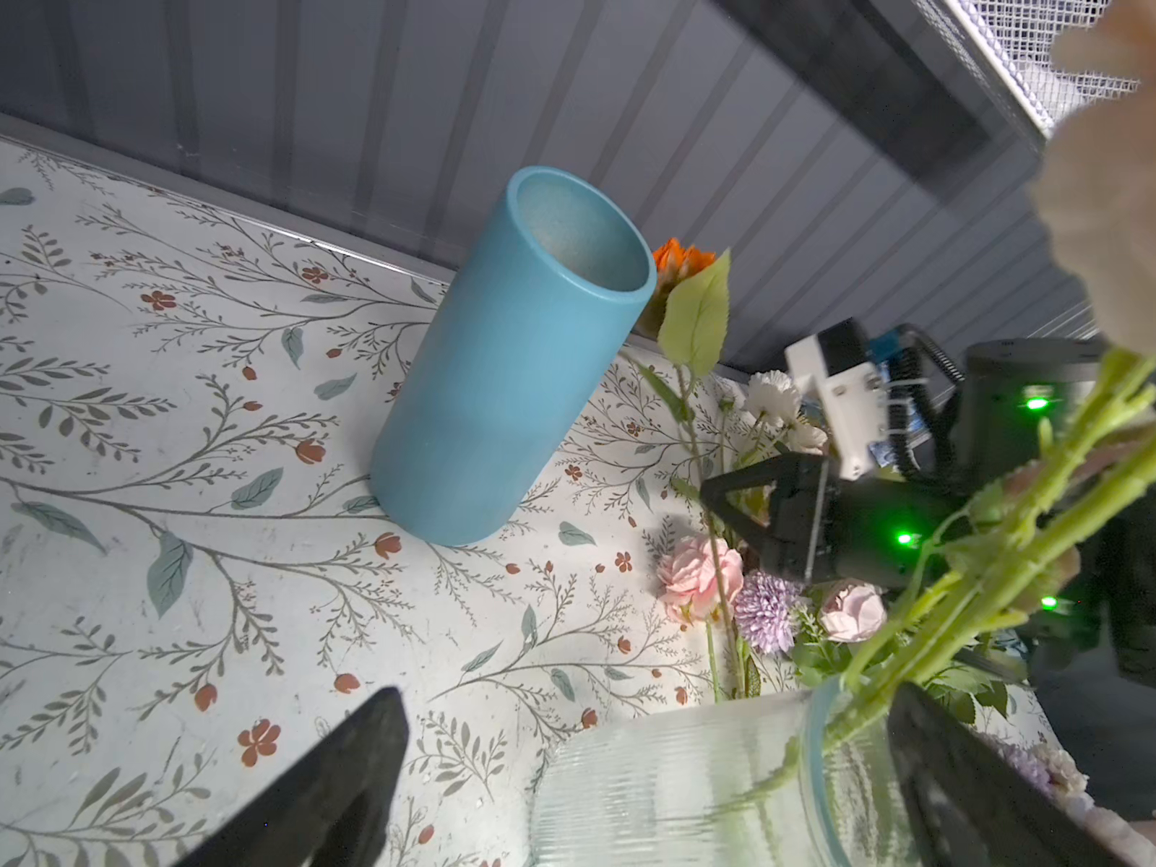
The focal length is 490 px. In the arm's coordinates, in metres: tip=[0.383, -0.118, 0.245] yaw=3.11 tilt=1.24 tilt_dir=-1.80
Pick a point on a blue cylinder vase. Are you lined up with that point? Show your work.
Blue cylinder vase: at (550, 290)
Going straight down, the gripper lands at: (402, 823)
Error right in the image: about -0.028 m, ignoring height (the point only appears right of the landing spot because of the viewpoint)
Error up in the image: about 0.137 m
Image right, in the arm's axes = (cos(yaw), sin(yaw)) = (cos(3.11), sin(3.11)) = (-1.000, 0.032)
Image up, in the arm's axes = (-sin(yaw), cos(yaw)) = (-0.032, -1.000)
Move = error right * image right + error up * image up = -0.028 * (-1.000, 0.032) + 0.137 * (-0.032, -1.000) = (0.024, -0.138) m
Target = tip + move = (0.383, -0.118) + (0.024, -0.138) = (0.407, -0.256) m
Distance to move = sqrt(0.024^2 + (-0.138)^2) = 0.140 m
Lined up (within 0.02 m)? 0.140 >= 0.02, so no
